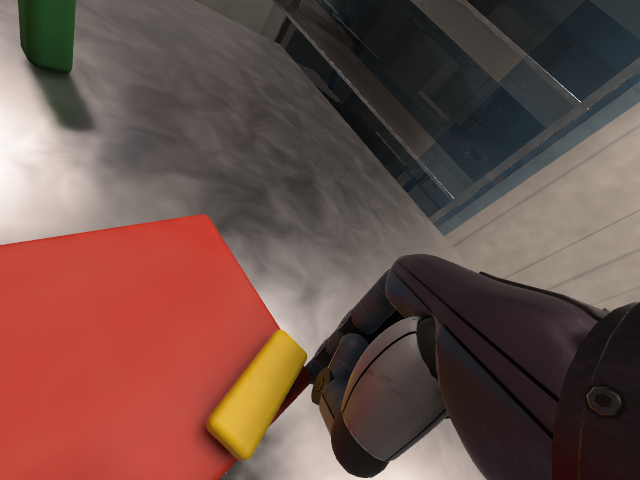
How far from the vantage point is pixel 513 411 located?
45mm

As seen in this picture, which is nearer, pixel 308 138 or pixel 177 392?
pixel 177 392

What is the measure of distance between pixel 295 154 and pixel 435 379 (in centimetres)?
38.1

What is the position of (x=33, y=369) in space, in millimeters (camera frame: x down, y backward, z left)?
(39, -81, 86)

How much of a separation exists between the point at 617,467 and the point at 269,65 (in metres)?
0.688

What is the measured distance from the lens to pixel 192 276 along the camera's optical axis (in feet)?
0.421

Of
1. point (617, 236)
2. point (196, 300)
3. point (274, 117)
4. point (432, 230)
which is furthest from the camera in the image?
point (617, 236)

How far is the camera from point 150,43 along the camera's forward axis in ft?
1.138

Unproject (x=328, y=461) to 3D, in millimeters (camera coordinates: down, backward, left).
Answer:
(145, -177, -6)

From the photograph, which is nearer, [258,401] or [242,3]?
[258,401]

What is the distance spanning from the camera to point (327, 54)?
4.594 feet

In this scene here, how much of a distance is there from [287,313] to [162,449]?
14.1 cm

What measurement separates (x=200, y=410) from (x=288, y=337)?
4.4 centimetres

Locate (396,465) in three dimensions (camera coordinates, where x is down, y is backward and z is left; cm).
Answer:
(17.0, -20.4, -5.8)

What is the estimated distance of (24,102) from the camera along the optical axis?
0.198 m

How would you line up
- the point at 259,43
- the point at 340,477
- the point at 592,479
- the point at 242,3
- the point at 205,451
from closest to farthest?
the point at 592,479
the point at 205,451
the point at 340,477
the point at 259,43
the point at 242,3

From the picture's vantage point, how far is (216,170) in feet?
0.915

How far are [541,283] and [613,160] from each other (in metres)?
0.862

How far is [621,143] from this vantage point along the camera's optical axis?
5.151 ft

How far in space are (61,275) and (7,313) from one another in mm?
18

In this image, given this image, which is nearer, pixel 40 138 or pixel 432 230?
pixel 40 138

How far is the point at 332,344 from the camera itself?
131mm

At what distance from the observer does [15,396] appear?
0.076 m
